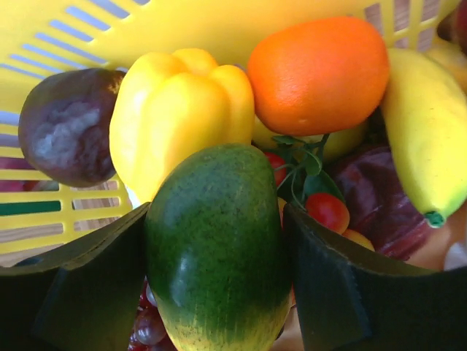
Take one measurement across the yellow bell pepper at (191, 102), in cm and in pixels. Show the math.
Physical size ~ 8.2 cm
Edge pixels: (110, 149), (243, 72)
Size in pixels = sqrt((243 - 110)**2 + (149 - 72)**2) = 154 px
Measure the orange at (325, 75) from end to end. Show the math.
Physical size ~ 6.7 cm
Edge pixels: (253, 91), (388, 62)
Size in pixels = sqrt((388 - 253)**2 + (91 - 62)**2) = 138 px
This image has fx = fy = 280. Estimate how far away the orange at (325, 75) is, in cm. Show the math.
Depth = focal length * physical size / size in pixels = 280 * 6.7 / 138 = 13.6 cm
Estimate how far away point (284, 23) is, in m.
0.156
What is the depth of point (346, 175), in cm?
16.8
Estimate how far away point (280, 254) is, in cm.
11.2
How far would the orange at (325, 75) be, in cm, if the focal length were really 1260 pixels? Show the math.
Depth = focal length * physical size / size in pixels = 1260 * 6.7 / 138 = 61.2 cm
